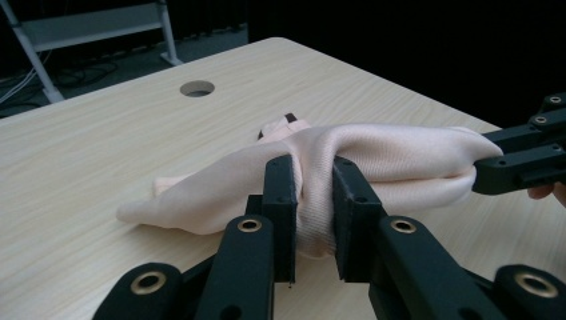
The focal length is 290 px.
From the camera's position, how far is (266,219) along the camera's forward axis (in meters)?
0.072

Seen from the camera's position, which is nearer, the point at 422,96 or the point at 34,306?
the point at 34,306

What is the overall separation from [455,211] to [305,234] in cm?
25.0

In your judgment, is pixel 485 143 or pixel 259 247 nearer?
pixel 259 247

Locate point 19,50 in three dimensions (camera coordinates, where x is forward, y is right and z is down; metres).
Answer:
(1.759, -1.611, -0.674)

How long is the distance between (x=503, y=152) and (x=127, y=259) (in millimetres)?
271

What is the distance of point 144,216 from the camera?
215 mm

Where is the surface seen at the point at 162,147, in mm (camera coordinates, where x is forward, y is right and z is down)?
(326, -136, -15)

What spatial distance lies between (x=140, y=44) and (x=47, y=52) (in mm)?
601

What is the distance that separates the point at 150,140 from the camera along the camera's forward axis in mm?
334

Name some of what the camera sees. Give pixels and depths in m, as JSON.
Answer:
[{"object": "fabric", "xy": [314, 200], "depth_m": 0.092}]

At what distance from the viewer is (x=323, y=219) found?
0.091 metres

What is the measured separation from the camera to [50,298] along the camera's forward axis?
0.203 meters

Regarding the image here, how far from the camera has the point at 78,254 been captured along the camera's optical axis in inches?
8.98

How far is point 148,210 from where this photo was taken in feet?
0.689

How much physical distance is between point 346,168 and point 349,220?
0.90 inches

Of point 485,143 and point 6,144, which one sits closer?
point 485,143

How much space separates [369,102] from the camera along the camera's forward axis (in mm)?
423
